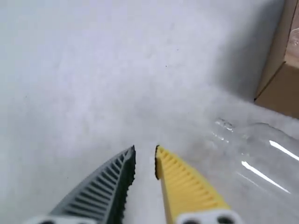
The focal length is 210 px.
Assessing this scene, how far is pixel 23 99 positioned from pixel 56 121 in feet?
0.14

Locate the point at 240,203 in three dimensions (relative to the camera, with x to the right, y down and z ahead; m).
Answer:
(0.065, 0.066, 0.152)

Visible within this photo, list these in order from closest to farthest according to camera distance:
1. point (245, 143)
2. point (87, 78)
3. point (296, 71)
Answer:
point (296, 71), point (245, 143), point (87, 78)

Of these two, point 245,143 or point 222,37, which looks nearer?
point 245,143

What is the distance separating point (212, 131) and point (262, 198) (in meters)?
0.06

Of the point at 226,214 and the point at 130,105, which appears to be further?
the point at 130,105

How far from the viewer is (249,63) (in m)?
0.20

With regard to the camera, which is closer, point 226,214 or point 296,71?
point 226,214

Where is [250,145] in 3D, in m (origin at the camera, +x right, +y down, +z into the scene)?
(0.081, 0.026, 0.170)

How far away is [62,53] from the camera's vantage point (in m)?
0.22

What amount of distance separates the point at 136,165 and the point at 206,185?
0.266ft

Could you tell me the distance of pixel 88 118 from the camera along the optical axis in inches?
7.32

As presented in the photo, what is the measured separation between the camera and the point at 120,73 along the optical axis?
0.672ft

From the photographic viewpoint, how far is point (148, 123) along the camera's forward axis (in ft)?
0.59

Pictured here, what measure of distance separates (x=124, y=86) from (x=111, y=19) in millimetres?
90

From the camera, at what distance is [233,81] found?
196mm

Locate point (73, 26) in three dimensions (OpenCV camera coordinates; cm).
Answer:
(-8.5, -9.5, 23.5)

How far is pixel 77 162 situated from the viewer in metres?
0.17

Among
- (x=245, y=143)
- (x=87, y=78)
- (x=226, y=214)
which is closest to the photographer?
(x=226, y=214)

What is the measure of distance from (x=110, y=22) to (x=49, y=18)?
0.07 metres

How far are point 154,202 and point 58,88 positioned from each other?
0.13 m

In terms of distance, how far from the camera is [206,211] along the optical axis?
80mm

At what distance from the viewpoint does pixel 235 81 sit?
0.641ft
